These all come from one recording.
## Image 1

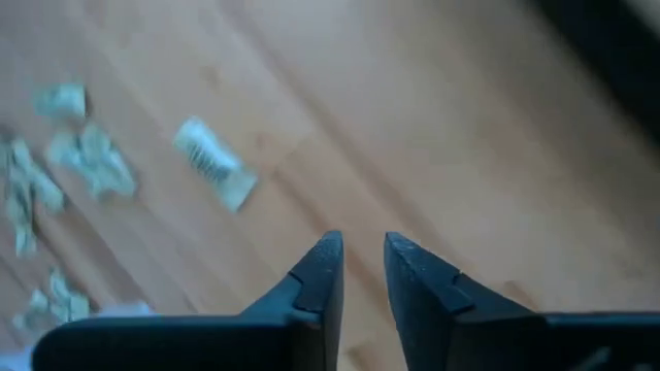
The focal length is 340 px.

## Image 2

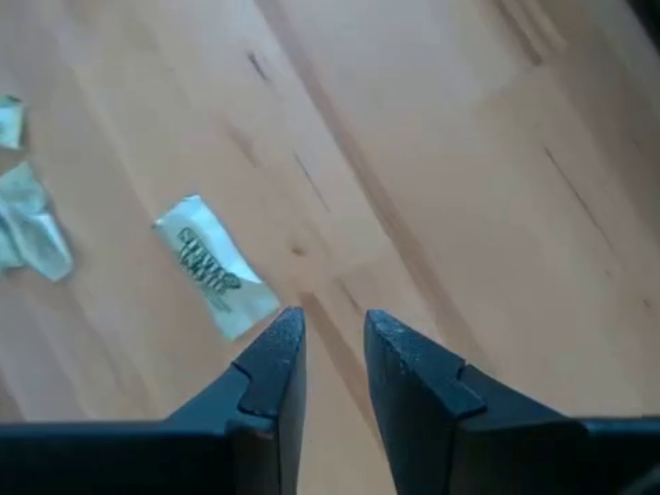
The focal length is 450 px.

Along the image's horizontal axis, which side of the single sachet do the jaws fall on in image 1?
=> right
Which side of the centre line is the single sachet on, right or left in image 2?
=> left
